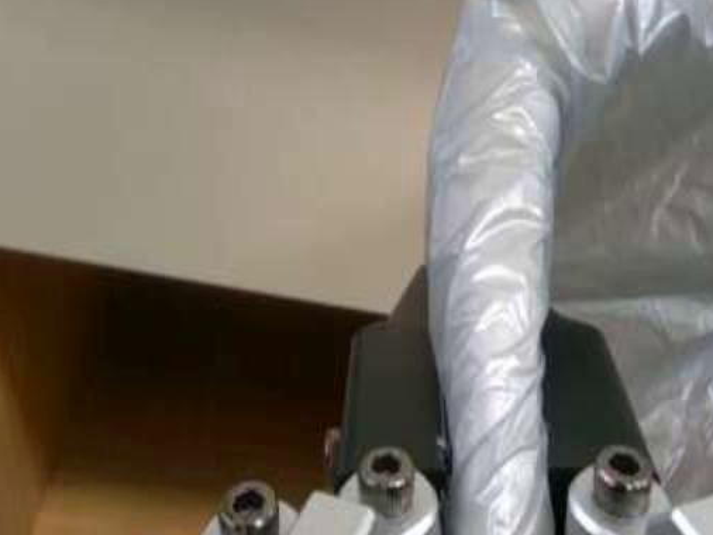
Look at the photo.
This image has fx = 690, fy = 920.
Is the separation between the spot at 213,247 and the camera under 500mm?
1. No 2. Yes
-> 2
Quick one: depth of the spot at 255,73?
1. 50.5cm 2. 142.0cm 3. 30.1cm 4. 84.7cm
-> 3
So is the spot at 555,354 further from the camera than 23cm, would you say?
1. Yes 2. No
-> 2
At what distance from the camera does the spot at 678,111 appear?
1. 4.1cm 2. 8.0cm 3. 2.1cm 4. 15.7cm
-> 4
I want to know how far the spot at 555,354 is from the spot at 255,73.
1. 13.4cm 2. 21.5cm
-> 2
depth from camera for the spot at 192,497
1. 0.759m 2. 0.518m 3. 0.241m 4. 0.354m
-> 2
